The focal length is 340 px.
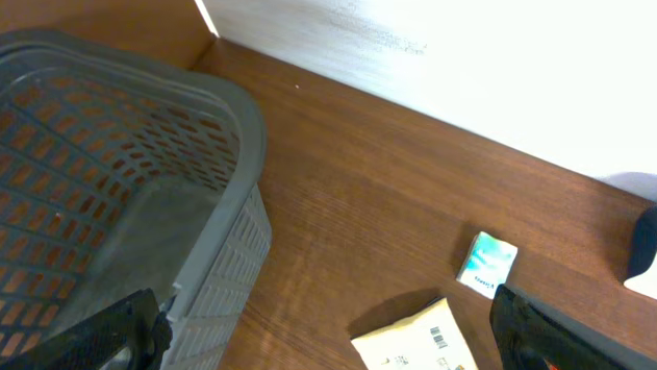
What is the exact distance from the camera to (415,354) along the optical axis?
0.417 metres

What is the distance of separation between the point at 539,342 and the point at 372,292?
1.382 ft

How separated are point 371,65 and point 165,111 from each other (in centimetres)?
34.0

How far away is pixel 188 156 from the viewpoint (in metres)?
0.423

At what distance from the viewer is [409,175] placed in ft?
1.775

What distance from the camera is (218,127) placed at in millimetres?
337

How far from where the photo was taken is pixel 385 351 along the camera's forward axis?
0.426 metres

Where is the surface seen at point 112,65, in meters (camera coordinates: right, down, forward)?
(-0.187, -0.104, 0.292)

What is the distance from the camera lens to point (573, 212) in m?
0.499

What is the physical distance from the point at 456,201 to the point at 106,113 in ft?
1.599

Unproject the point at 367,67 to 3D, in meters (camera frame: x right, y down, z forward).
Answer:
(0.063, -0.194, 0.557)

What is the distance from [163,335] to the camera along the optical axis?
10.0cm

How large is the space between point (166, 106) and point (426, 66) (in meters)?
0.356

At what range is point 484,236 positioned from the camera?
0.471m

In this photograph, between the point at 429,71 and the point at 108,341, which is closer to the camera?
the point at 108,341

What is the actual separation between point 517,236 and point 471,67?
0.824ft

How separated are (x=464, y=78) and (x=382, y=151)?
164 millimetres

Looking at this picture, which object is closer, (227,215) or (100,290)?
(227,215)

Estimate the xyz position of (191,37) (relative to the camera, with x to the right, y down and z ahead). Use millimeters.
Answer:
(-261, -281, 640)

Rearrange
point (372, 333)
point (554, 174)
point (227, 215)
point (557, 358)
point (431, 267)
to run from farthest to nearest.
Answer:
point (554, 174) → point (431, 267) → point (372, 333) → point (227, 215) → point (557, 358)

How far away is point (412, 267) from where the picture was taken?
486 millimetres

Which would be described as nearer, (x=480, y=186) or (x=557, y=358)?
(x=557, y=358)

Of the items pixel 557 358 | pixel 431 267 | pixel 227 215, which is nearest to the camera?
pixel 557 358
